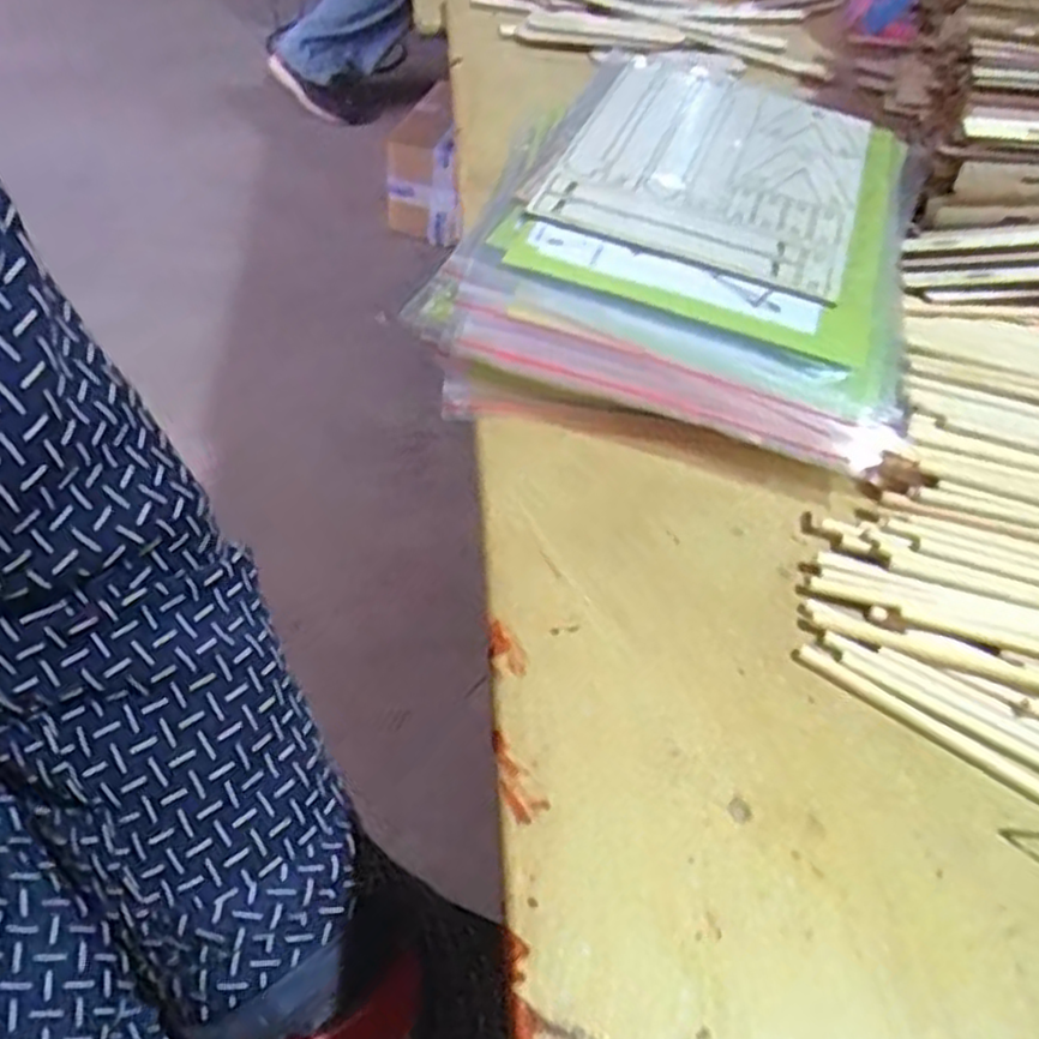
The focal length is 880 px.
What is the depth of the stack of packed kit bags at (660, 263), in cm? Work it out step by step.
Edge pixels: (409, 301), (901, 444)
True size ≈ 23.5 cm
Size in pixels = sqrt((901 - 409)^2 + (444 - 301)^2) = 512 px
Depth = focal length * true size / size in pixels = 880 * 23.5 / 512 = 40.4 cm
